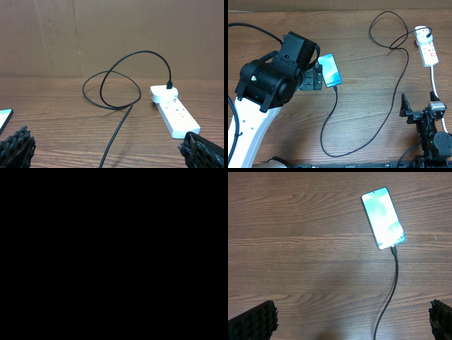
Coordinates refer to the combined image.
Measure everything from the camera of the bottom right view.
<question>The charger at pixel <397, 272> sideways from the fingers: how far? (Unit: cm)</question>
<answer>right: 12.5 cm</answer>
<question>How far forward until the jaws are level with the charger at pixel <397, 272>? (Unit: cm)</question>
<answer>26.6 cm</answer>
